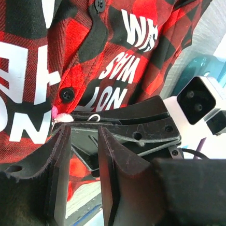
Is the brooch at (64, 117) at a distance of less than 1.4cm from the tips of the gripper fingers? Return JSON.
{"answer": false}

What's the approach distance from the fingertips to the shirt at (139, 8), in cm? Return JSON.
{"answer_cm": 13.6}

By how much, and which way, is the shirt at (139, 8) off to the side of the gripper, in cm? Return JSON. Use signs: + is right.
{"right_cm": 6.0}

